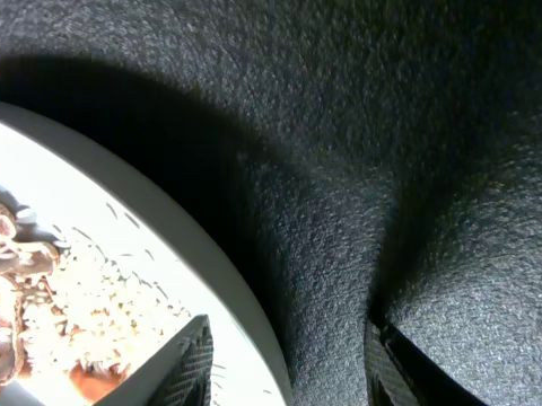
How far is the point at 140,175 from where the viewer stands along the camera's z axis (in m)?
0.094

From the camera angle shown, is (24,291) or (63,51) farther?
(24,291)

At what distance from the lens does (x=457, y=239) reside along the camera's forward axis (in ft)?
0.256

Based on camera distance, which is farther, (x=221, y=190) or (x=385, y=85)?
(x=221, y=190)

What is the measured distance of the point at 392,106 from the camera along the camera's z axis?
2.79 inches

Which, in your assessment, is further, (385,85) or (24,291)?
(24,291)

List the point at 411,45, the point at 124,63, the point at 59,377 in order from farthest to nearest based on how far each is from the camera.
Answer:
the point at 59,377 > the point at 124,63 > the point at 411,45

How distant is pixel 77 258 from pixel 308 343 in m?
0.071

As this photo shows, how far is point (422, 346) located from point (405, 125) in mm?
60

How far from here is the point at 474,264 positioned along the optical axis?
79mm

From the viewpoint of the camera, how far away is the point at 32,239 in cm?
10.9

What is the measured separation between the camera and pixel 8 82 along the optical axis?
4.07 inches

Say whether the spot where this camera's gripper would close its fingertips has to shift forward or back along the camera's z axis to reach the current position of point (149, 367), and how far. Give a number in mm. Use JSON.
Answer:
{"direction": "back", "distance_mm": 28}

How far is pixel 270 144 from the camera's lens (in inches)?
3.30

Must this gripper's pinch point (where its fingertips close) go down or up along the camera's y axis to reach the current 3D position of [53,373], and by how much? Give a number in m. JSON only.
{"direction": "down", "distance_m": 0.027}

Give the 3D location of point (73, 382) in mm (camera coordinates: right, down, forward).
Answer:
(-69, 64, 132)

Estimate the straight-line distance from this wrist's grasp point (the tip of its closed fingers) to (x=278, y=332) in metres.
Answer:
0.017

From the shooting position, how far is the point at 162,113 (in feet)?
0.297

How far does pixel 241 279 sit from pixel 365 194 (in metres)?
0.040

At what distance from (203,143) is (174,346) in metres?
0.046

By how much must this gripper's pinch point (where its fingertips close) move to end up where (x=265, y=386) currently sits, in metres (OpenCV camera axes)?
(-0.006, 0.016, 0.005)

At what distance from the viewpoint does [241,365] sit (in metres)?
0.100

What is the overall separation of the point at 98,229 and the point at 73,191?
13 millimetres

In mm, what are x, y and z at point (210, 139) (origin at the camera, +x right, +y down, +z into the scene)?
(-14, -15, 89)

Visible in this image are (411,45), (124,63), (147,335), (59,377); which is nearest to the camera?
(411,45)

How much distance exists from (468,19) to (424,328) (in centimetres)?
7.2

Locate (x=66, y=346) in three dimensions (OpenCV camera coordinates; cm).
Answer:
(-6.8, 4.8, 12.5)
